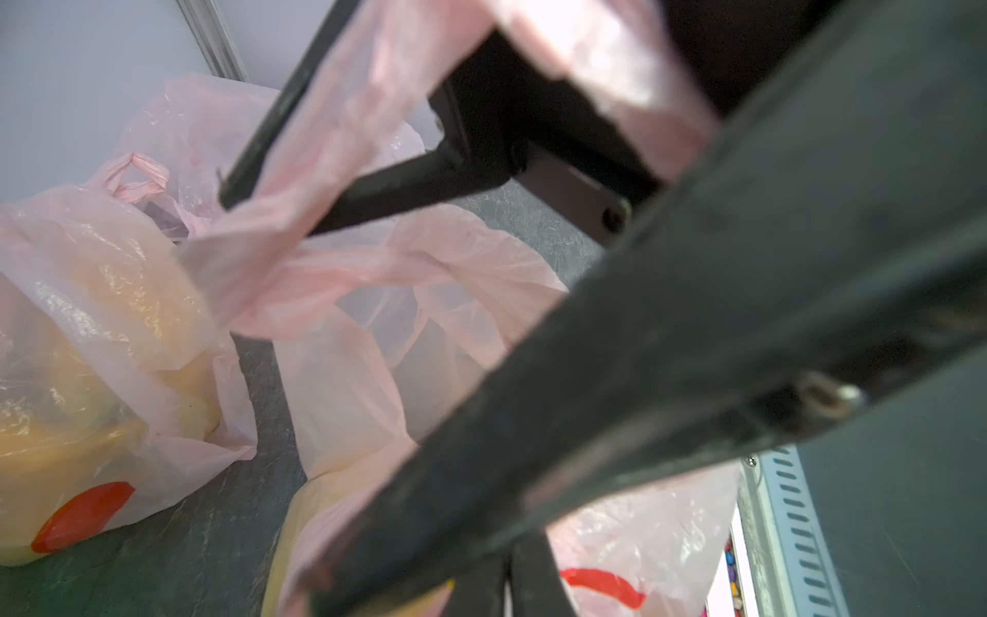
distance from camera to the bag at <128, 412>? Tell me briefly.
=> The depth at the bag at <128, 412> is 22.6 cm.
Do I correct left or right to get aligned with the bag at <128, 412>? Use a full sentence.
=> From the hand's current position, the bag at <128, 412> is to the left.
